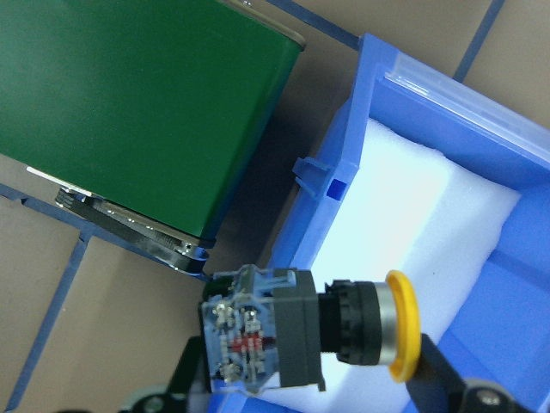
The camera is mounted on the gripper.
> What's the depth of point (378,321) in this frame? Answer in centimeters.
14.0 centimeters.
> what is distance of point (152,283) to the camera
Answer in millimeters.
359 millimeters.
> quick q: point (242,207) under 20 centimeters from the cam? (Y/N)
N.
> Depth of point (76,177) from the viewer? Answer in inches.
10.5 inches.
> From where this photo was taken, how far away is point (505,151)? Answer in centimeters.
29.9 centimeters.
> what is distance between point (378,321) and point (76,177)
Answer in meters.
0.219 meters.
